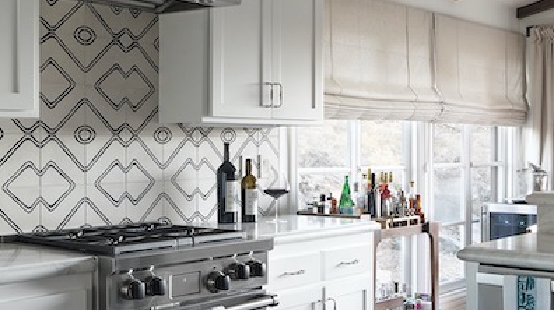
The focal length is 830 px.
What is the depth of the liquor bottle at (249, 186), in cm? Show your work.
Opposite edges: (249, 158), (249, 223)
Actual span ≈ 30.4 cm
Span in pixels = 223 - 158 = 65 px
Distance from the camera = focal length * actual span / span in pixels = 830 * 30.4 / 65 = 388.2 cm
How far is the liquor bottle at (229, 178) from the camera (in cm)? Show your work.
Opposite edges: (226, 141), (228, 225)
Actual span ≈ 38.5 cm
Span in pixels = sqrt((228 - 226)^2 + (225 - 141)^2) = 84 px
Distance from the camera = focal length * actual span / span in pixels = 830 * 38.5 / 84 = 380.4 cm
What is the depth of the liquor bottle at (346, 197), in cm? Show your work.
Opposite edges: (348, 175), (346, 215)
Actual span ≈ 21.8 cm
Span in pixels = sqrt((348 - 346)^2 + (215 - 175)^2) = 40 px
Distance from the camera = focal length * actual span / span in pixels = 830 * 21.8 / 40 = 452.4 cm
